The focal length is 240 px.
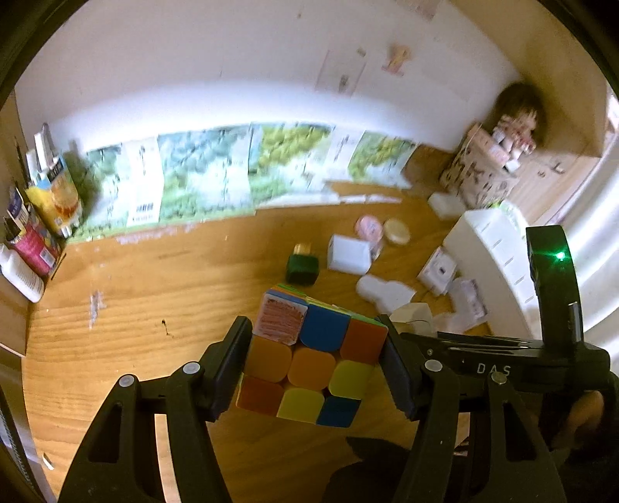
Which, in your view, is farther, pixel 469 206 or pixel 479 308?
pixel 469 206

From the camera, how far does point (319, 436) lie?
0.675 ft

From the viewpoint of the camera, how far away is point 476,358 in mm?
99

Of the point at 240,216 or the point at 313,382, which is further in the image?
the point at 240,216

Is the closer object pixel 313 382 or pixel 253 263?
pixel 313 382

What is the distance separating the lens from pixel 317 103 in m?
0.328

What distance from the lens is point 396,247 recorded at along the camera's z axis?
39.0 cm

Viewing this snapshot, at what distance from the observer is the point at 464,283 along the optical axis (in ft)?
1.113

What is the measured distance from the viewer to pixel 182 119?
0.892 ft

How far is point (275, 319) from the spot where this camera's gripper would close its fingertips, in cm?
4.6

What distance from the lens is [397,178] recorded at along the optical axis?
51.5 centimetres

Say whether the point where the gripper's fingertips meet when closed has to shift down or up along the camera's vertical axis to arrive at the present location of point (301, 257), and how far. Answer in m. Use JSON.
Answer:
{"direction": "up", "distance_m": 0.036}

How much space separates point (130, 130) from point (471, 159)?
71.2 centimetres

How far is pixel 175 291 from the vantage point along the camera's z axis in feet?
0.842

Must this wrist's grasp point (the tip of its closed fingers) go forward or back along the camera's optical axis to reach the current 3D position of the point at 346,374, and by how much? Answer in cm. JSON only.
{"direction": "back", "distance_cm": 4.1}

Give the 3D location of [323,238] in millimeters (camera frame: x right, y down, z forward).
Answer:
(20, -31, 360)

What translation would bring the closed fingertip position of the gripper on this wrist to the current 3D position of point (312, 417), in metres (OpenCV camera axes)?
(0.001, 0.034, -0.043)

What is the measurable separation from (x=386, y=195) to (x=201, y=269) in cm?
38.1

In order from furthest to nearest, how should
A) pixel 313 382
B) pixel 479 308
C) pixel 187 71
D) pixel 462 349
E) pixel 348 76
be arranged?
1. pixel 479 308
2. pixel 348 76
3. pixel 187 71
4. pixel 462 349
5. pixel 313 382

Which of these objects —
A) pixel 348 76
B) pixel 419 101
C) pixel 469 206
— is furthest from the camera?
pixel 469 206

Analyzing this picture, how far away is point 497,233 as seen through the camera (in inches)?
18.93

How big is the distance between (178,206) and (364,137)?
0.360 meters

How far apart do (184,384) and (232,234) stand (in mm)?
279

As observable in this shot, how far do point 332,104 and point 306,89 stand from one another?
5.6 cm

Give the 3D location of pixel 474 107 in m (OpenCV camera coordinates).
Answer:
(0.399, -0.368, 0.384)

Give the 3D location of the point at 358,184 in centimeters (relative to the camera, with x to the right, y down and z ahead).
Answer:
(9.9, -15.1, 46.3)

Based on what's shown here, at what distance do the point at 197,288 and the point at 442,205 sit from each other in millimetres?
506
